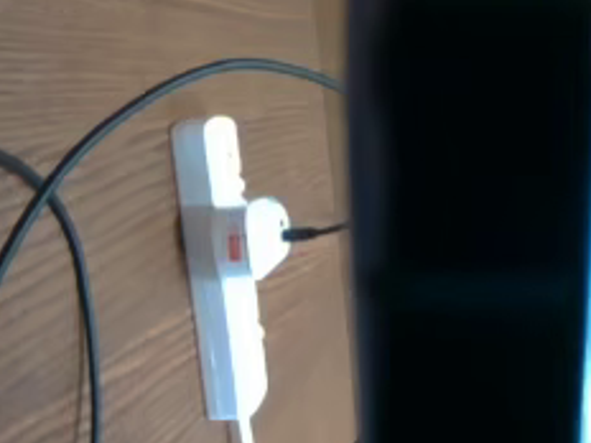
> how far away is the surface at <159, 204> from the camera in this shot
Give it in m.
0.545 m
> Tell me if the surface at <161, 423> is nearer to the camera than 0.3 m. Reply YES or NO.
NO
> Range to the surface at <238, 268>? Give it in m.
0.556 m
> What's the 3D distance the surface at <227, 240> to the surface at <159, 204>? Give it in m.
0.048 m
> Looking at this photo, what's the depth of the surface at <194, 309>? Give it in m.
0.585 m
> Distance between the surface at <238, 268> and the surface at <161, 423> please
Give it in m.
0.102 m
